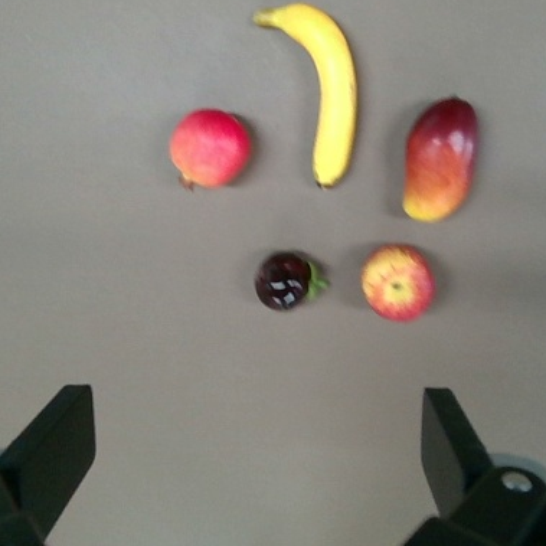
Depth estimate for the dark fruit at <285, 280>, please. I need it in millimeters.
The camera is 562 mm from the dark fruit at <285, 280>.
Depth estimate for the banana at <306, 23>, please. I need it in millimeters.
The camera is 544 mm from the banana at <306, 23>.
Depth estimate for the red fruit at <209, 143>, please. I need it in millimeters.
The camera is 543 mm from the red fruit at <209, 143>.
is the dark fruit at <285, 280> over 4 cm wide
Yes.
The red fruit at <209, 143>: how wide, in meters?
Probably around 0.078 m.
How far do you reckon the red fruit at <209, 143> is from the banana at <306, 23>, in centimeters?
It comes to 15.0 cm.
